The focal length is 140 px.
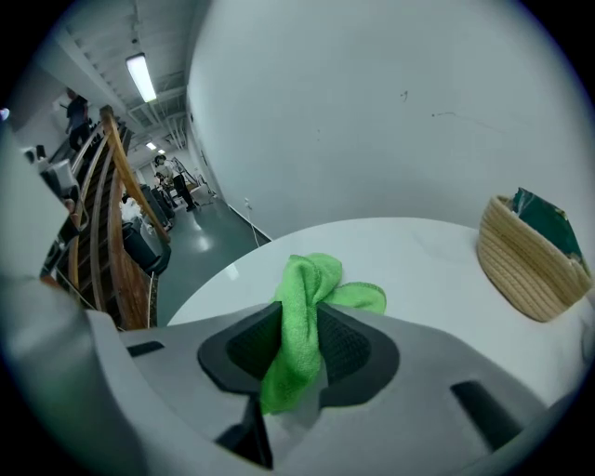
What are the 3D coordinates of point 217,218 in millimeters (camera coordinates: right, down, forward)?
(-1299, -260, 2054)

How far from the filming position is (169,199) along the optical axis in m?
2.64

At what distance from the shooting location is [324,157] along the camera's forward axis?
0.38m

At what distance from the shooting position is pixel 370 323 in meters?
0.06

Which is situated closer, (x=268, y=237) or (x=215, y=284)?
(x=215, y=284)

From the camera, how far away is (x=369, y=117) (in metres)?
0.23

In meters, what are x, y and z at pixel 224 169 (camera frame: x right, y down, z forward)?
(-0.794, -0.697, 1.332)

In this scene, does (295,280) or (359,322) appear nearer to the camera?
(359,322)

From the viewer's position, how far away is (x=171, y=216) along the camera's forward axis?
2467mm

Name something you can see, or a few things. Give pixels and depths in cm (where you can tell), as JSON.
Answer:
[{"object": "basket", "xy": [526, 265]}, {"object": "cloth", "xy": [316, 279], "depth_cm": 11.7}]

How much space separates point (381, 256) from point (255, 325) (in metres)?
0.15

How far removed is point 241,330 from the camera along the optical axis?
0.193 ft

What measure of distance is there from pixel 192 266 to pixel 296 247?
5.350 ft

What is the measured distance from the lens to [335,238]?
0.19 metres

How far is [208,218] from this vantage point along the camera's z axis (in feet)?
6.99

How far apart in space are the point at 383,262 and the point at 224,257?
1466mm

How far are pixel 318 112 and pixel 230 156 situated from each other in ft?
3.23

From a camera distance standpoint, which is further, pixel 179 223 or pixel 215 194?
pixel 215 194
